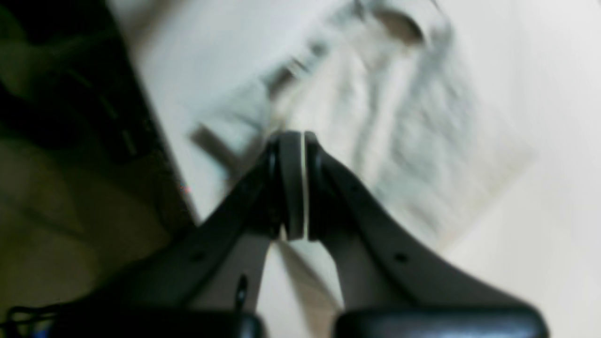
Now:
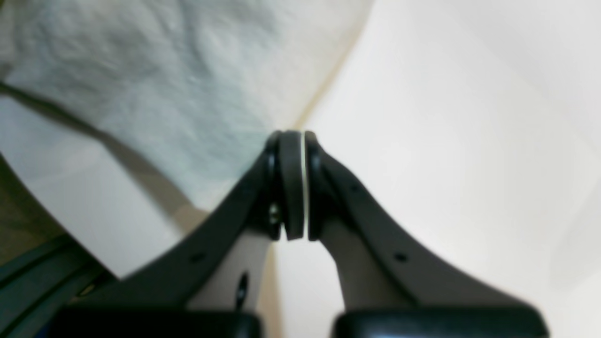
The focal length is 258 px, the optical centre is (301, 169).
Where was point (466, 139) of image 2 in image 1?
[546, 289]
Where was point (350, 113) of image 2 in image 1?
[457, 251]
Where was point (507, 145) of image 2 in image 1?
[581, 301]
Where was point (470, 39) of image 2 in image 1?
[555, 207]
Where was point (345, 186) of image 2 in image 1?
on the gripper
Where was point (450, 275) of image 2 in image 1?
on the gripper
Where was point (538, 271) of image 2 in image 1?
out of view
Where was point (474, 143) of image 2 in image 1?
[553, 294]
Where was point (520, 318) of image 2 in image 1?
on the gripper
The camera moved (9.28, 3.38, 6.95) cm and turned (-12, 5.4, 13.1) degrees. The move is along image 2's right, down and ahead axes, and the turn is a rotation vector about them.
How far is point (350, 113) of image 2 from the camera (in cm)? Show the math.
In image 1: (457, 251)
Lens distortion: small
Without the rotation = (457, 251) rotated by (12, -5.4, -13.1) degrees = (429, 161)
Parallax in x = 429 − 350 = 79 px
Pixels from centre = 429 − 301 = 128 px
Depth = (focal length × move right − pixels from centre × move ahead) ÷ parallax = (258 × 9.28 − 128 × 6.95) ÷ 79 = (2394.24 − 889.6) ÷ 79 = 1504.64 ÷ 79 = 19.0 cm
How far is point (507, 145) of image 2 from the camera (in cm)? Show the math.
In image 1: (581, 301)
Lens distortion: too large to triangulate
Depth by eye ≈ 23.2 cm
